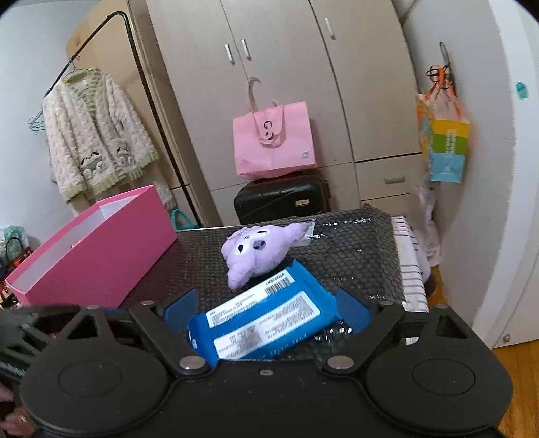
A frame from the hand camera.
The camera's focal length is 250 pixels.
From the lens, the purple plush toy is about 27.1 cm away.
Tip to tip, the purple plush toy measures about 9.7 cm.
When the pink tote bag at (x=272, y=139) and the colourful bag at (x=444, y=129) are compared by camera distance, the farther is the pink tote bag.
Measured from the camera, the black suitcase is 88.6 cm away.
